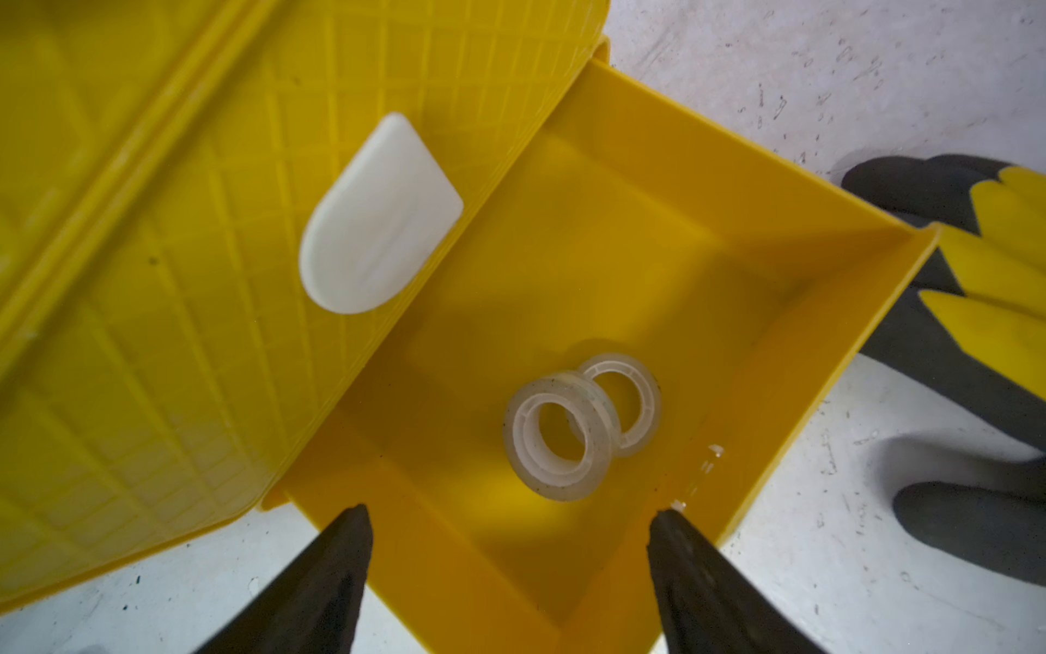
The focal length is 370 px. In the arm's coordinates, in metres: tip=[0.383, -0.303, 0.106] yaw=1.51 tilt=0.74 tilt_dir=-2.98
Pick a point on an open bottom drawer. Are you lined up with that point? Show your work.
Open bottom drawer: at (651, 187)
Going straight down, the gripper lands at: (542, 490)
Gap right in the image ≈ 0.055 m
Gap up in the image ≈ 0.125 m
Image right, in the arm's axes = (cos(yaw), sin(yaw)) = (cos(1.51), sin(1.51)) = (0.061, 0.998)
Image up, in the arm's axes = (-sin(yaw), cos(yaw)) = (-0.998, 0.061)
Move = gap right * image right + gap up * image up = 0.055 * (0.061, 0.998) + 0.125 * (-0.998, 0.061) = (-0.121, 0.063) m
Goal = tip + move = (0.383, -0.303) + (-0.121, 0.063) = (0.262, -0.240) m
Length of the move = sqrt((-0.121)^2 + 0.063^2) = 0.136 m
Lined up (within 0.02 m)? 0.136 >= 0.02, so no
